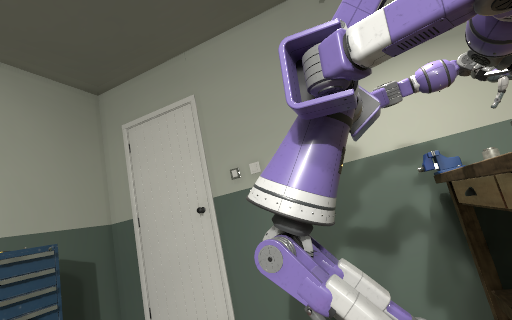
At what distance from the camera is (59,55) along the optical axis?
2.357 meters

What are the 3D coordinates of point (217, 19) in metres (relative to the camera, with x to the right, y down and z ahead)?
(-0.319, -1.163, 2.338)

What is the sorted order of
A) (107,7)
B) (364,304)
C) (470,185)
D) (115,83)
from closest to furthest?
(364,304)
(470,185)
(107,7)
(115,83)

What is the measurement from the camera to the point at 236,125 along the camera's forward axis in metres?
2.359

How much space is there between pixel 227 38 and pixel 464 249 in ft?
7.632

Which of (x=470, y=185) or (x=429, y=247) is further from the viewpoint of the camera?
(x=429, y=247)

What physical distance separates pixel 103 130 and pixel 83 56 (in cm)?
81.8

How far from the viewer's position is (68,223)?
2429 millimetres

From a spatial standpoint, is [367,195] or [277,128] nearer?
[367,195]

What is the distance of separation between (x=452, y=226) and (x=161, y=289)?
2.286 meters

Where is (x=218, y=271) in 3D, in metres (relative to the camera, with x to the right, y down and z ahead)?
(-0.303, 0.902, 2.286)

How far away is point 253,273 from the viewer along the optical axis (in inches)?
85.19

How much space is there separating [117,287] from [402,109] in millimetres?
2871

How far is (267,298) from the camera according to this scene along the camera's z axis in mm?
2100

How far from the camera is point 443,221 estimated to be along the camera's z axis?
1717mm

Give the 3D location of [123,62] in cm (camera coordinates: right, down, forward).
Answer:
(-123.0, -90.5, 262.3)

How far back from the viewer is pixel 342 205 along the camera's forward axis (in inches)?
77.10

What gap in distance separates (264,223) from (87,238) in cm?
164.1

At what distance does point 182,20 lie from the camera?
2.266 meters

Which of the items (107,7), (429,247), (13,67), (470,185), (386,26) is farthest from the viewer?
(13,67)

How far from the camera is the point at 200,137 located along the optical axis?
247.4cm

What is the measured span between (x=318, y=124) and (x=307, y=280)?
0.380 m

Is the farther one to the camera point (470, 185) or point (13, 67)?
point (13, 67)
